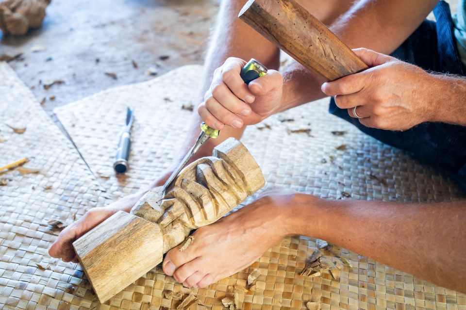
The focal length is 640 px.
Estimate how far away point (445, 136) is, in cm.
108.8
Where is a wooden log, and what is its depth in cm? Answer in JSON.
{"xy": [166, 218], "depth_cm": 94.7}
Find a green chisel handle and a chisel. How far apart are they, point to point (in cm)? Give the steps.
Green chisel handle: pixel (247, 77), depth ≈ 89.3 cm
Chisel: pixel (210, 132), depth ≈ 93.4 cm
Gap in the image plane ≈ 9.1 cm
Depth gap = 93.4 - 89.3 = 4.1 cm
Distance = sqrt(gap in the image plane^2 + depth gap^2) = sqrt(9.1^2 + 4.1^2) = 10.0 cm
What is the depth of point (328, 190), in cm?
115.9
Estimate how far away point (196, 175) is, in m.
0.986
